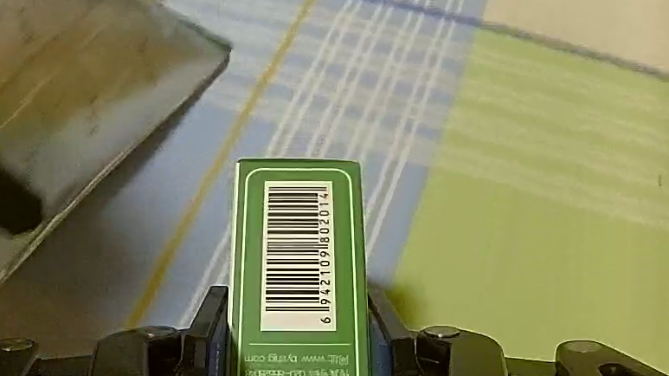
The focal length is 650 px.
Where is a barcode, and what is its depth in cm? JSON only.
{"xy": [299, 243], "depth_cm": 12.5}
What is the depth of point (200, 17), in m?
0.278
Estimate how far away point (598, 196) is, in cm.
21.0
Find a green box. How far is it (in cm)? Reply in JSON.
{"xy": [299, 301], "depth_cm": 11.8}
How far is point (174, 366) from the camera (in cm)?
9.6
